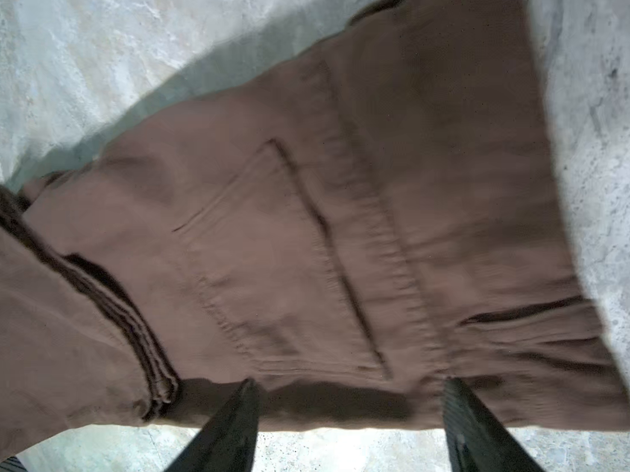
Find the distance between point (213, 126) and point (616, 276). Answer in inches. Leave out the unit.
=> 8.5
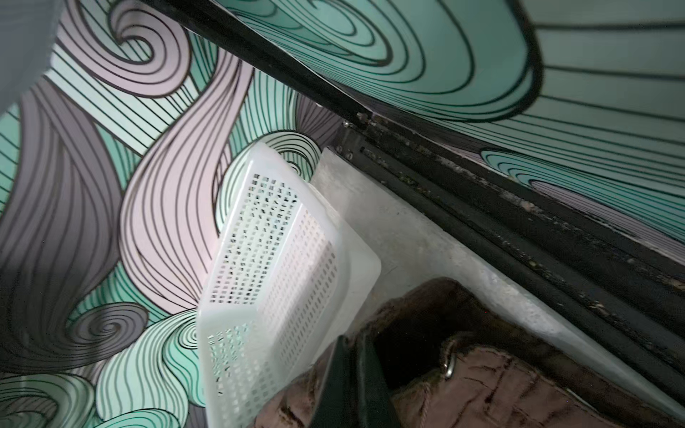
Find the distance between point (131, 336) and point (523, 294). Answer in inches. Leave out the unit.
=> 22.5
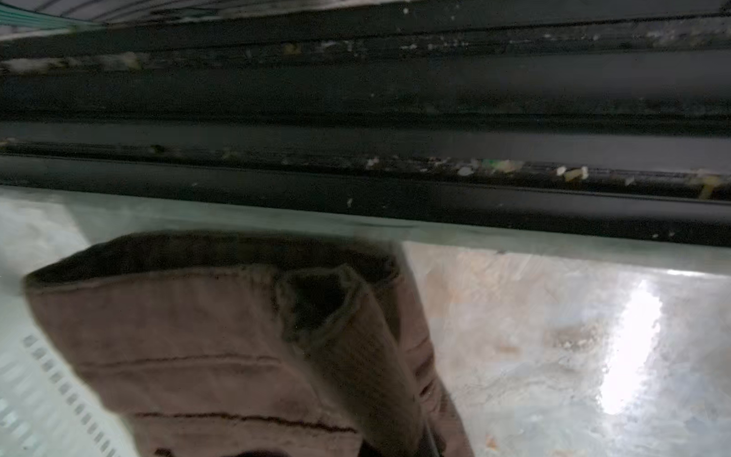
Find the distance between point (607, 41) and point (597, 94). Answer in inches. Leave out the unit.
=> 0.7
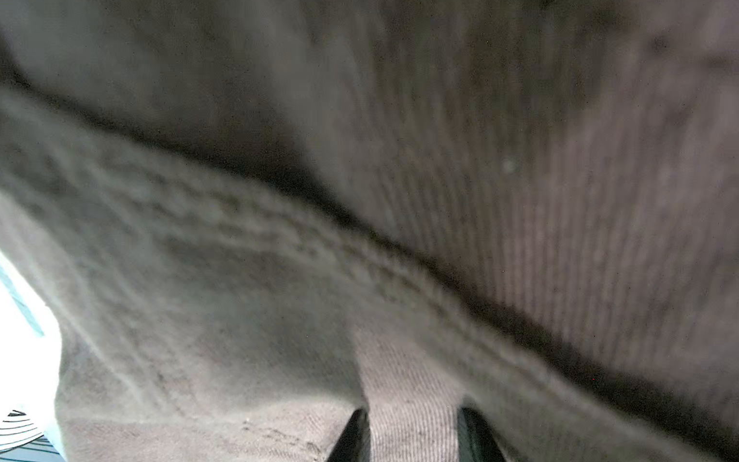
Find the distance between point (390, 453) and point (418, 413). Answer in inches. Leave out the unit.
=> 0.9
